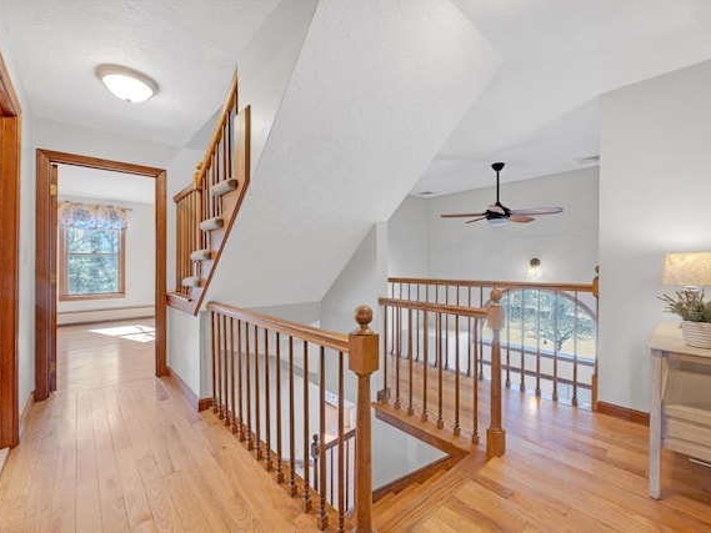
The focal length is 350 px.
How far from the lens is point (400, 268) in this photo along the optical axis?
6456mm

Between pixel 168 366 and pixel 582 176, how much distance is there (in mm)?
5848

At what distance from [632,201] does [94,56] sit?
3768 millimetres

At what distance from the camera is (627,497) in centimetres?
171

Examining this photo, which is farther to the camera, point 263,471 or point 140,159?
point 140,159

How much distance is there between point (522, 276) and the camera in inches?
220

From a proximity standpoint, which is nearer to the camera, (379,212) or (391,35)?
(391,35)

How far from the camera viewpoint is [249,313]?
83.4 inches

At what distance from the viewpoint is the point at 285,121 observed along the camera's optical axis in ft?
5.88

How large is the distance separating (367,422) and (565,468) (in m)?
1.40

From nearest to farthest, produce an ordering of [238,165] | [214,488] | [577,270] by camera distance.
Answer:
[214,488], [238,165], [577,270]

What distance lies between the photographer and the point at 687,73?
2273 mm

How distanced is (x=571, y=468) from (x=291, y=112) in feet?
8.20

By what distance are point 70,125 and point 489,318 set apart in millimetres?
3805

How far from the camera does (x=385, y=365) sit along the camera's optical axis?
310 cm

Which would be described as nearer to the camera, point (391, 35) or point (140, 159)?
point (391, 35)

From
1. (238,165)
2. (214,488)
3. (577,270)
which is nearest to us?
(214,488)

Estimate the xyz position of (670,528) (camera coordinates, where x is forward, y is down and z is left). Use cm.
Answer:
(151, 115, -139)

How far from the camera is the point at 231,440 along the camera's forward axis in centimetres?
232

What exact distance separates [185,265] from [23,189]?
127cm

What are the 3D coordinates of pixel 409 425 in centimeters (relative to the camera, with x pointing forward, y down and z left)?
(270, 123, -42)

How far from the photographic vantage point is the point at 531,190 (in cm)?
553

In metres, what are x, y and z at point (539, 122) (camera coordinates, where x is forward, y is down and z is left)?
(3.23, -1.35, -1.73)
